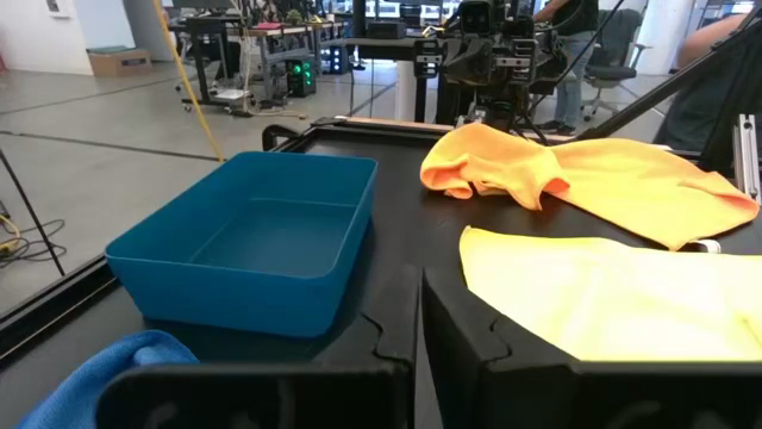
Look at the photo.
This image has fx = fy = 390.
To be in line with the yellow towel near <623, 303>, the fingertips should slide 214 mm to the right.
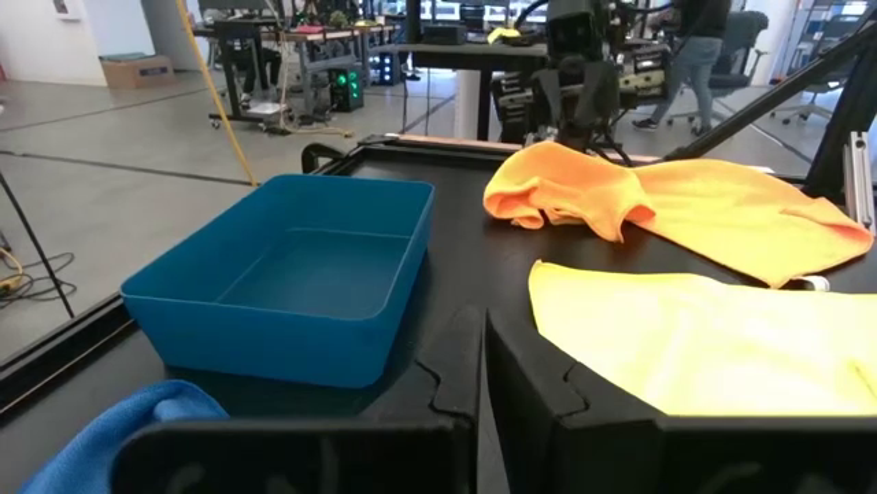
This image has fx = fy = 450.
To be in line with the yellow towel near <717, 349>, the fingertips should slide 214 mm to the right.
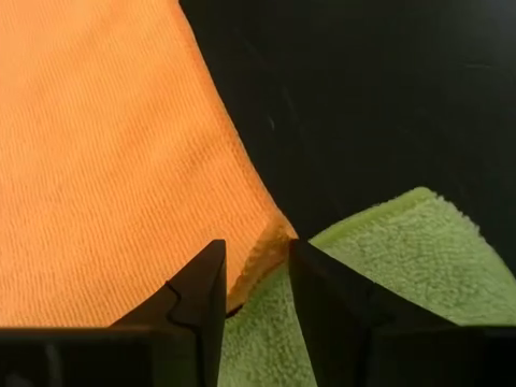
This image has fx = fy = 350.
To be in line with the green towel near <438, 277>, the fingertips should slide 62 mm to the right.
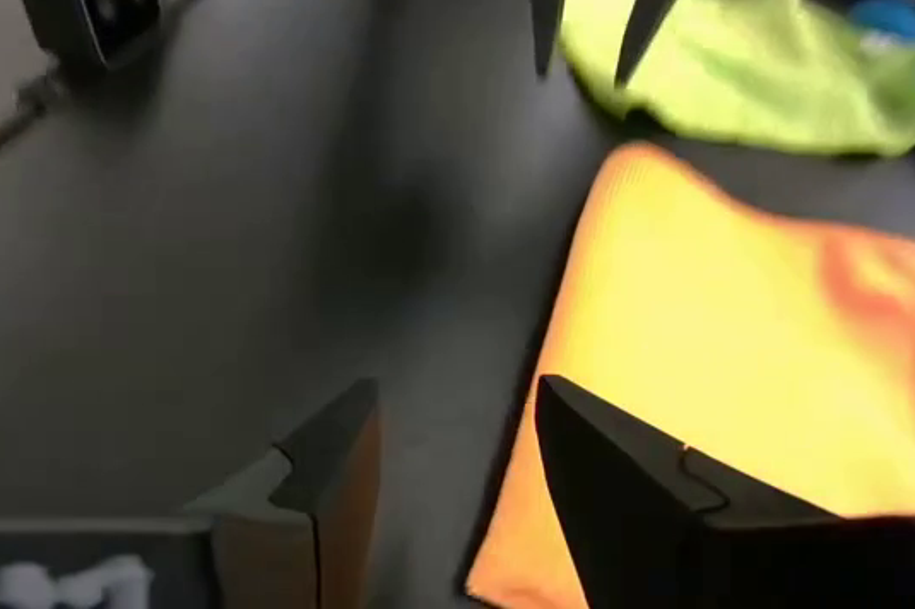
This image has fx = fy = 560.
To be in line with the lime green towel near <761, 72>, the fingertips should slide 211 mm to the right.
